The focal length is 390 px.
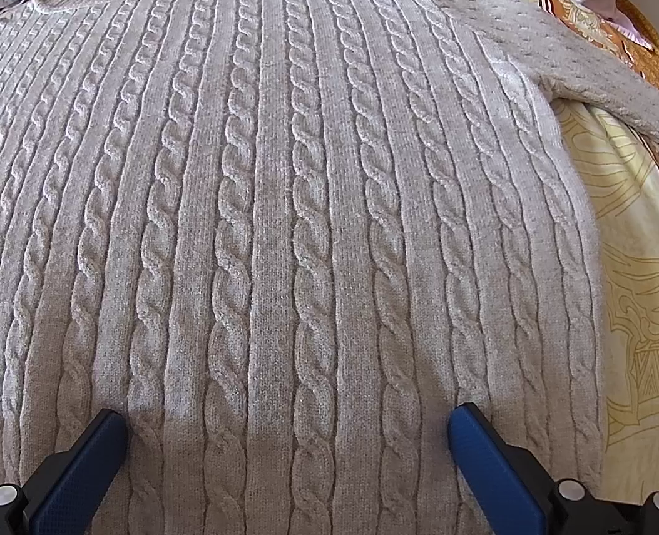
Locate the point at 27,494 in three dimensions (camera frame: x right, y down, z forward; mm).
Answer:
(-62, 46, 50)

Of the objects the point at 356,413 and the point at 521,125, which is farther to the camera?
the point at 521,125

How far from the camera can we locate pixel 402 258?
0.401 ft

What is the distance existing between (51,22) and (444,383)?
1.040 feet

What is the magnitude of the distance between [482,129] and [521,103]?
3.6 cm

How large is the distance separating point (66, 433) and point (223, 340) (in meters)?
0.059

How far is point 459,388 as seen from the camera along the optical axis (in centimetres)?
10.9

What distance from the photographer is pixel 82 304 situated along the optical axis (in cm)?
10.4

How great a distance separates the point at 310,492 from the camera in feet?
0.307

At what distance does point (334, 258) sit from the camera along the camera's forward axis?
0.119 metres

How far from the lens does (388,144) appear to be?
14.0 cm

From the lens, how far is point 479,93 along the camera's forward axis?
15.8 cm

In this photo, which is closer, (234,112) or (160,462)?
(160,462)

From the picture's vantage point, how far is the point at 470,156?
0.469ft

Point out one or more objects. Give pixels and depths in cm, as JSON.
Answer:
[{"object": "sweater", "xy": [258, 206], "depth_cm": 12.3}]

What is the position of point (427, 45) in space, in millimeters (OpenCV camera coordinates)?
(52, -113, 169)

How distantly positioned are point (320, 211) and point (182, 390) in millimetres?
70

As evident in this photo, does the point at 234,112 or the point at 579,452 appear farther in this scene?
the point at 234,112
